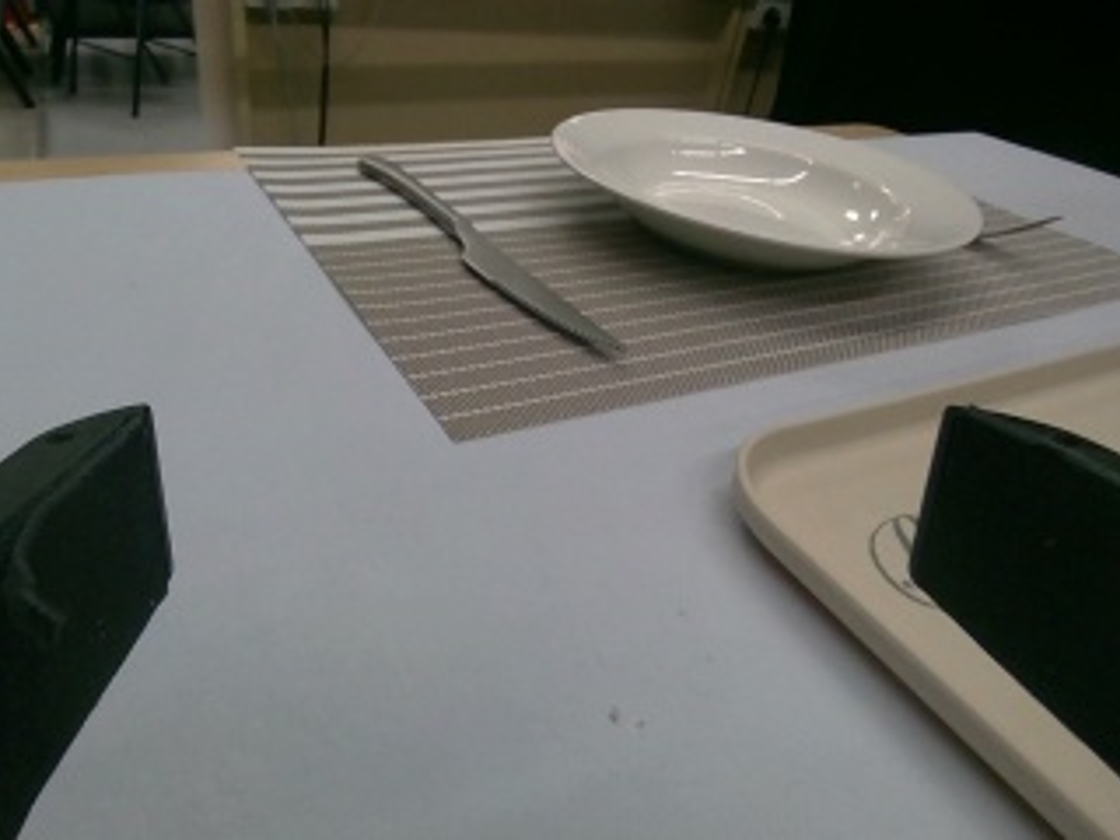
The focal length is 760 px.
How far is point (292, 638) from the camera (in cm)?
17.1
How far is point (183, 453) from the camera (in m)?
0.219
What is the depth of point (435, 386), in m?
0.260
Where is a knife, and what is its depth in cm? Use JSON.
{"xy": [488, 260], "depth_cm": 34.2}
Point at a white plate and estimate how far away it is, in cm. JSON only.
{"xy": [771, 194], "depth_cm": 44.3}
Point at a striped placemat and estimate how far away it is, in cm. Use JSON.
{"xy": [719, 323], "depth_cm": 32.1}
